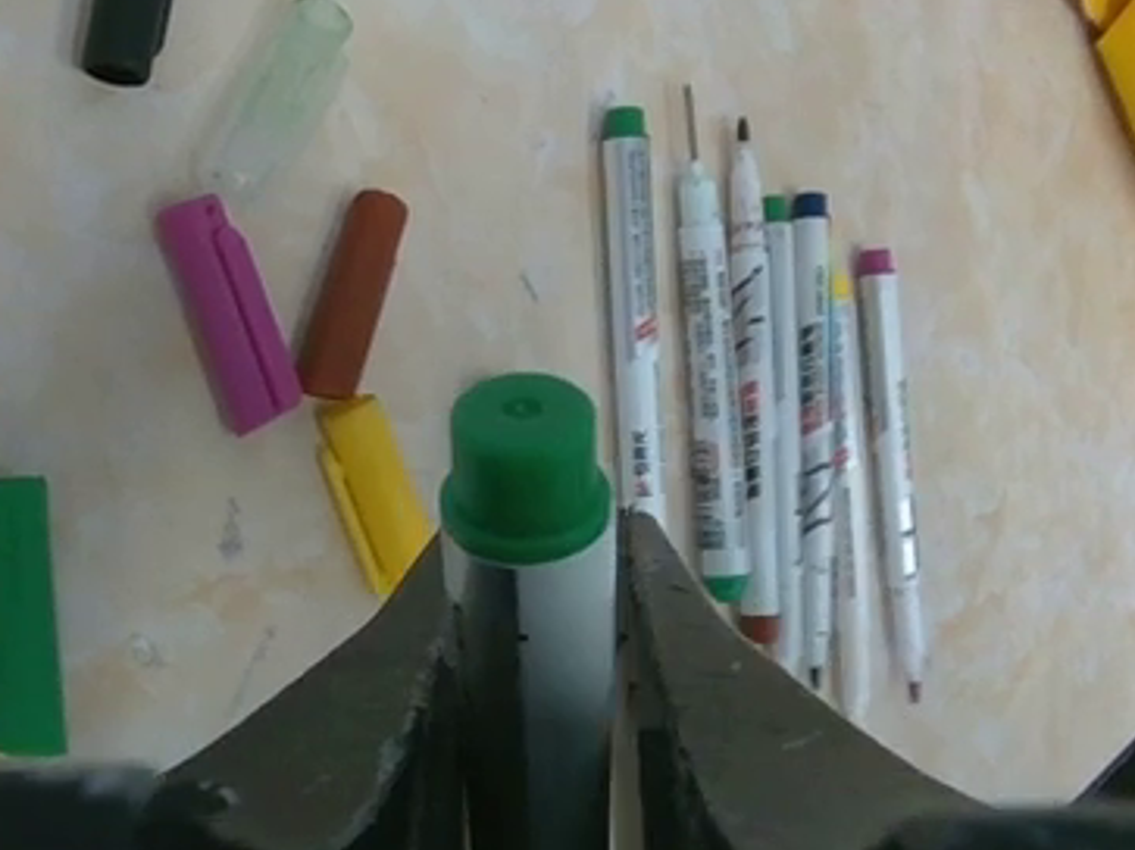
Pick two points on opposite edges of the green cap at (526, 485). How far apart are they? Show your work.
True size ≈ 1.4 cm
Edges: (526, 373), (526, 564)
Size in pixels = 564 - 373 = 191 px
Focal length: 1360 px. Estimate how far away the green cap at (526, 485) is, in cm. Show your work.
Distance from the camera = focal length * true size / size in pixels = 1360 * 1.4 / 191 = 10.0 cm
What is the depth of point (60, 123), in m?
0.216
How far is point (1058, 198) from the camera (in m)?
0.521
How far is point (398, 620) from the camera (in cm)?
10.8
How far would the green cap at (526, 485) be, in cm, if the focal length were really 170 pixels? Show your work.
Distance from the camera = focal length * true size / size in pixels = 170 * 1.4 / 191 = 1.2 cm
